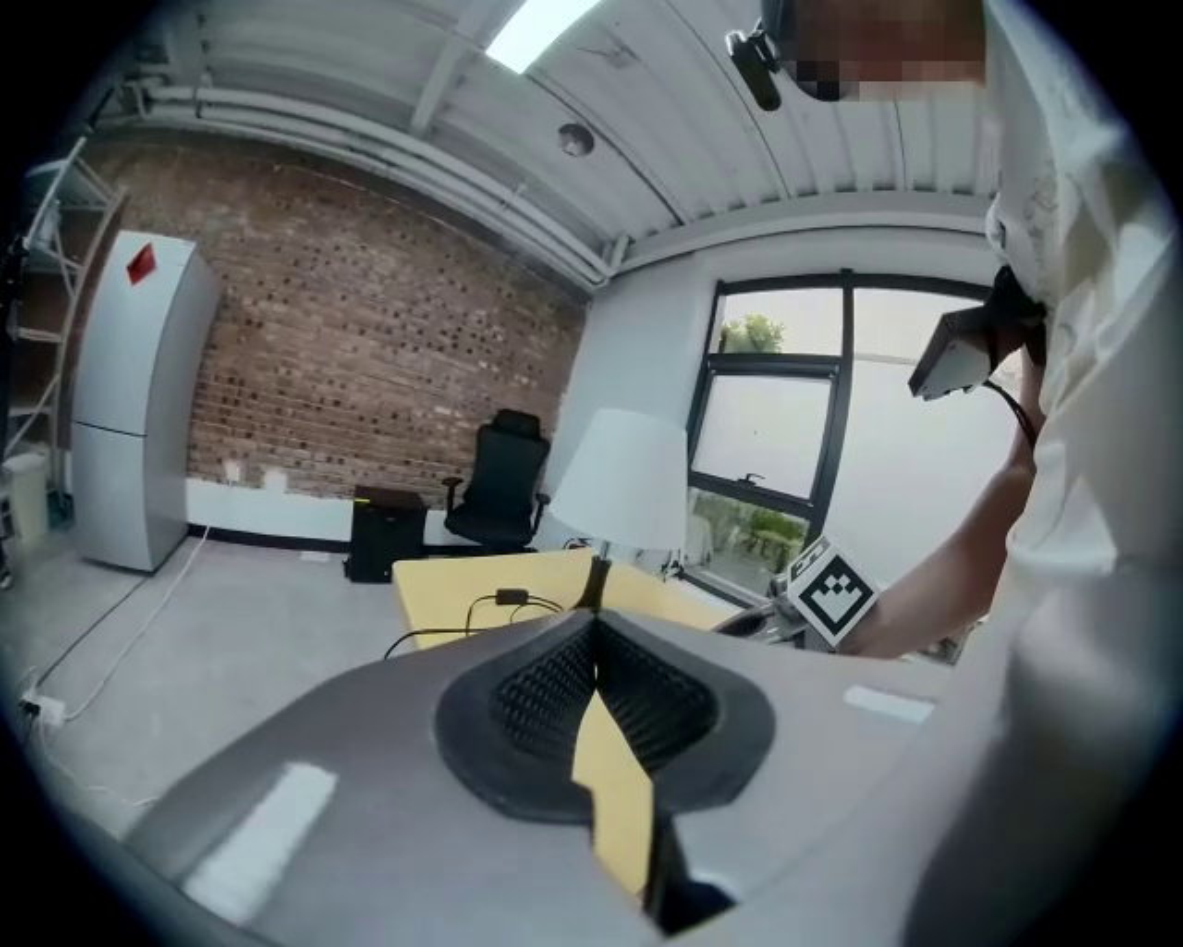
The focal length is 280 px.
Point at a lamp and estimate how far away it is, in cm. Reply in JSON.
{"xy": [620, 487], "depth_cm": 34.6}
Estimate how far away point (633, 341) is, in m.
2.05
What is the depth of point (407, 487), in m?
1.76
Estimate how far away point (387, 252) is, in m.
1.28
